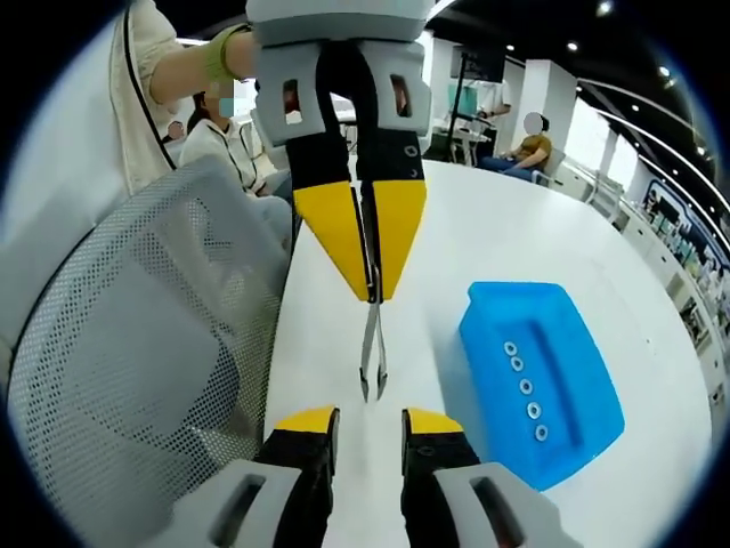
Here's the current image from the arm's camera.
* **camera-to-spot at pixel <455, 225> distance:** 34.8 cm
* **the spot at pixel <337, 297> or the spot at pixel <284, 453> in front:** the spot at pixel <284, 453>
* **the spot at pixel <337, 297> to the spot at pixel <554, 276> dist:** 31.6 cm
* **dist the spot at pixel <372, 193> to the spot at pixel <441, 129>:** 204.9 cm
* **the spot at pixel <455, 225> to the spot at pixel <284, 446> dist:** 36.2 cm
